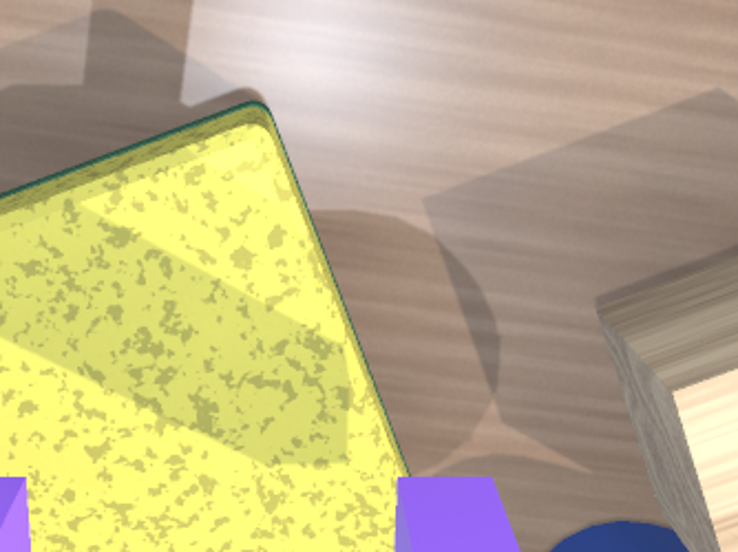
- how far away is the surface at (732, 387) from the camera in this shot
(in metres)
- 0.151 m from the camera.
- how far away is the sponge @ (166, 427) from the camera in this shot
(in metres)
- 0.154 m from the camera.
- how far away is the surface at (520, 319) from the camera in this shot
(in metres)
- 0.183 m from the camera.
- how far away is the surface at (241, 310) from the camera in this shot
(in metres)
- 0.149 m from the camera.
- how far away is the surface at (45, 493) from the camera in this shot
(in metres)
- 0.155 m from the camera.
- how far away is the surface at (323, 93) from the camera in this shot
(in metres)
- 0.165 m from the camera.
